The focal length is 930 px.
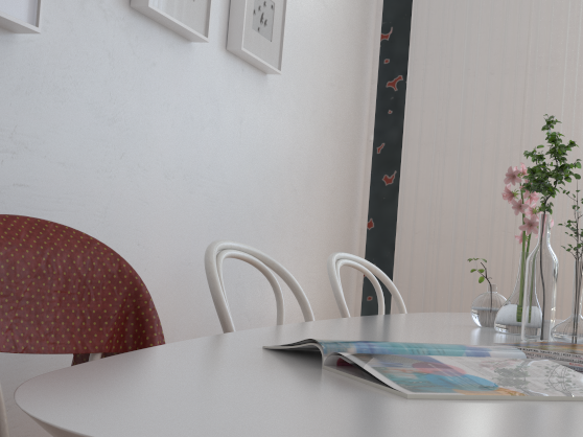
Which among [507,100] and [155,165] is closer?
[155,165]

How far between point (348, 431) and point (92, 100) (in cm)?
141

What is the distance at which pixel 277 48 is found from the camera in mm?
2759

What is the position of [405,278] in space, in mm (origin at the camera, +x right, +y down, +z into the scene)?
(467, 245, 3754)

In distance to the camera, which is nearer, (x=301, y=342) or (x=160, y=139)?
(x=301, y=342)

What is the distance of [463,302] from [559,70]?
0.98 m

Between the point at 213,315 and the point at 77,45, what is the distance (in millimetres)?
932

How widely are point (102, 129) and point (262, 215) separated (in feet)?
3.10

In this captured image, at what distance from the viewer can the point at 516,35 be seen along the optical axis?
3672mm

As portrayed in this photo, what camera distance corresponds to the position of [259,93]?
276cm

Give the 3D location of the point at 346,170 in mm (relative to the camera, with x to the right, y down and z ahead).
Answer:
(217, -187, 3651)

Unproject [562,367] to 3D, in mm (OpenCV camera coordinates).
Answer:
(303, 167, 1020)

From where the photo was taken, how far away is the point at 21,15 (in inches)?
63.6

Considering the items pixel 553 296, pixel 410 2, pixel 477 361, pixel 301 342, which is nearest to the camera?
pixel 477 361

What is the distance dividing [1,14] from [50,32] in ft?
0.71

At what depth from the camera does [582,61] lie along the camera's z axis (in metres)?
3.55

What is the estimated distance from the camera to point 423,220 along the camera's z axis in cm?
373

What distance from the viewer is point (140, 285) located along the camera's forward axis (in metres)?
1.52

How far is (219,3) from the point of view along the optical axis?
8.11ft

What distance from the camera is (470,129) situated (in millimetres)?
3699

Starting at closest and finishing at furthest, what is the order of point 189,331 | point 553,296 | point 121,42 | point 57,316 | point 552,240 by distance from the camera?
point 57,316 < point 553,296 < point 121,42 < point 189,331 < point 552,240

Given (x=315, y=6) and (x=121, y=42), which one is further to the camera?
(x=315, y=6)

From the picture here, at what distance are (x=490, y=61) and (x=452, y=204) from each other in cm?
59
